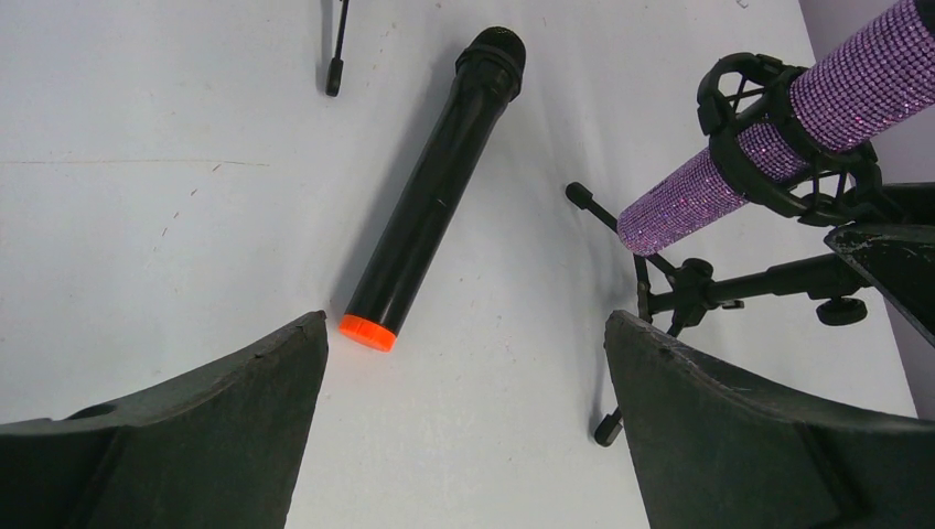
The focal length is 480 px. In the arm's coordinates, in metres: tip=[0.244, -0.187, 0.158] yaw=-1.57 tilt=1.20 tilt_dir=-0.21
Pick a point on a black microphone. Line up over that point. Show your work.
Black microphone: at (492, 61)
Spot straight below the gripper: (350, 360)
Offset right in the image ≈ 0.073 m
Offset up in the image ≈ 0.200 m
Image right, in the arm's axes = (cos(yaw), sin(yaw)) = (cos(-1.57), sin(-1.57)) = (0.001, -1.000)
Image up, in the arm's axes = (-sin(yaw), cos(yaw)) = (1.000, 0.001)
Move = offset right × image right + offset up × image up = 0.073 × (0.001, -1.000) + 0.200 × (1.000, 0.001) = (0.200, -0.073) m
New position = tip + move = (0.244, -0.187) + (0.200, -0.073) = (0.444, -0.260) m
Distance to move = √(0.200² + (-0.073)²) = 0.213 m
Lined up before the move (within 0.02 m)? 0.213 ≥ 0.02, so no
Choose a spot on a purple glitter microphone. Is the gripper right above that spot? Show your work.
Purple glitter microphone: at (864, 88)
Spot straight below the gripper: (350, 360)
Offset right in the image ≈ 0.150 m
Offset up in the image ≈ 0.097 m
Image right, in the arm's axes = (cos(yaw), sin(yaw)) = (cos(-1.57), sin(-1.57)) = (0.001, -1.000)
Image up, in the arm's axes = (-sin(yaw), cos(yaw)) = (1.000, 0.001)
Move = offset right × image right + offset up × image up = 0.150 × (0.001, -1.000) + 0.097 × (1.000, 0.001) = (0.097, -0.150) m
New position = tip + move = (0.244, -0.187) + (0.097, -0.150) = (0.341, -0.337) m
Distance to move = √(0.097² + (-0.150)²) = 0.179 m
Lined up (within 0.02 m)? 0.179 ≥ 0.02, so no
